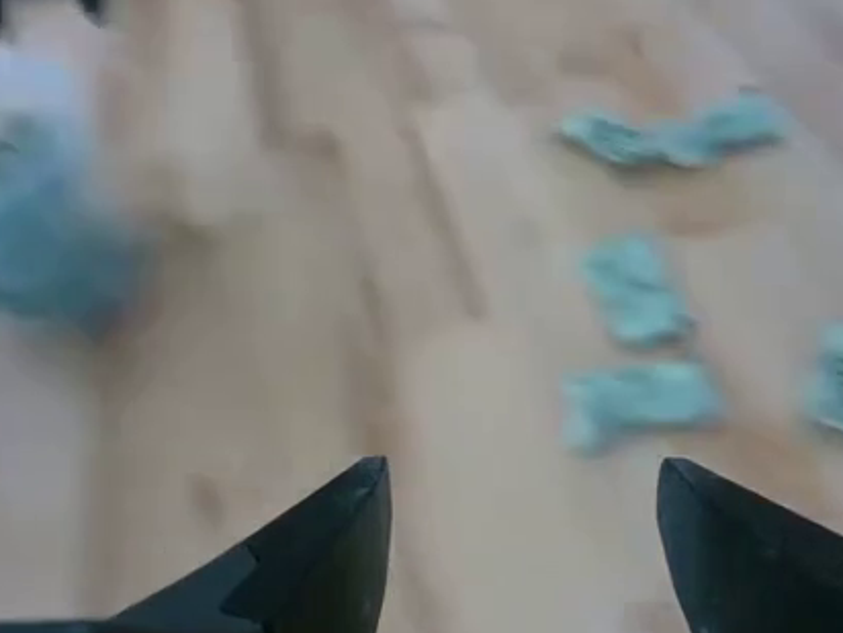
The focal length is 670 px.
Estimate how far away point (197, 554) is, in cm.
23.9
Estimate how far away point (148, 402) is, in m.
0.278
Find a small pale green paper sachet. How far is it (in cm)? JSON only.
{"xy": [639, 396], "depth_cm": 24.6}
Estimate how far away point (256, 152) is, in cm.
36.1
